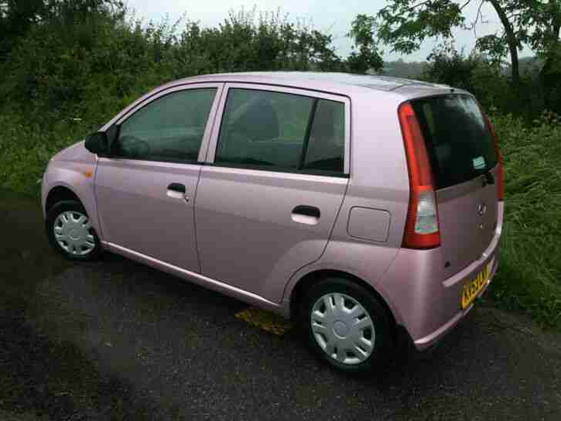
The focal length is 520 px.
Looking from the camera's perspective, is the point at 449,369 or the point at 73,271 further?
the point at 73,271

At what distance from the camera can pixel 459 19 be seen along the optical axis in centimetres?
1258

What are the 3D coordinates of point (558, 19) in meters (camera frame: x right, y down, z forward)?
(6.14, -4.22, 11.40)

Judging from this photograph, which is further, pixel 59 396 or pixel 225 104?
pixel 225 104

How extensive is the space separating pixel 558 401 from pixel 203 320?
7.25 feet

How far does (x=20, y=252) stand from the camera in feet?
15.4

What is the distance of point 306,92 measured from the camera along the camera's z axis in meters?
2.92

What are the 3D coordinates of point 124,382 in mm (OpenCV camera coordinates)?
(-858, 950, 2841)

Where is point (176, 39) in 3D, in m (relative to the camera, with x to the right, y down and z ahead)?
(-2.29, -3.73, 11.27)

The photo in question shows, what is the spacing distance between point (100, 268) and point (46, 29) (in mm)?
8554

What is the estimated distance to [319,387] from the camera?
9.44 feet

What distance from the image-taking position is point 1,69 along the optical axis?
11.1m

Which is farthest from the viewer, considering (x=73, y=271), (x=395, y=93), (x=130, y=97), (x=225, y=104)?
(x=130, y=97)

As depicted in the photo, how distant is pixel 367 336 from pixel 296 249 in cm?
61

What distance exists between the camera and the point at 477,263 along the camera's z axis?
2938 millimetres

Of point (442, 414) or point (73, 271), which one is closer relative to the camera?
point (442, 414)

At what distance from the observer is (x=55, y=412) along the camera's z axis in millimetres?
2577

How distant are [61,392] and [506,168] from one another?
4632 mm

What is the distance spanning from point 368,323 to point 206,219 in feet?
3.91

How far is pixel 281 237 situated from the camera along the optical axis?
9.62 ft

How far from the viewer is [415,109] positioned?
2.60 metres

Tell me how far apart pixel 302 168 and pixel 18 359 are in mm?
1999

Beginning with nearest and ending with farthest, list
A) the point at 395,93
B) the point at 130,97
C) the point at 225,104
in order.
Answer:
1. the point at 395,93
2. the point at 225,104
3. the point at 130,97
